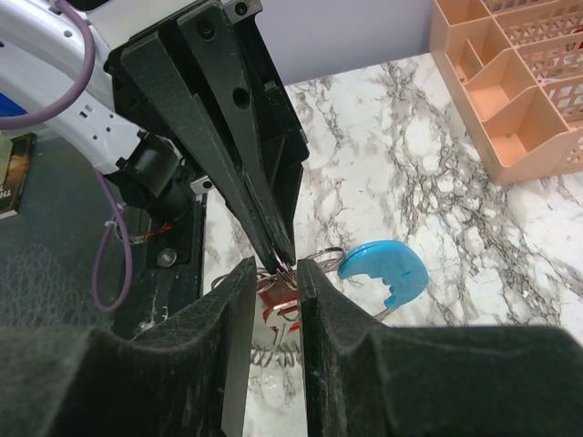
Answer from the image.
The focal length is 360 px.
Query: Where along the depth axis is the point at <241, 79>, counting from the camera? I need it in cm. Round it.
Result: 16 centimetres
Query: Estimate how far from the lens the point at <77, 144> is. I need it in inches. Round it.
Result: 16 inches
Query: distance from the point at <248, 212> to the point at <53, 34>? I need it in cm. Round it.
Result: 25 centimetres
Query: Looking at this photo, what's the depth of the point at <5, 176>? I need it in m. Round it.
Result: 0.70 metres
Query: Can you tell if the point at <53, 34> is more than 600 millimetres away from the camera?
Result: No
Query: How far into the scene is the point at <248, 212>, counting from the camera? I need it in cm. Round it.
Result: 17 centimetres
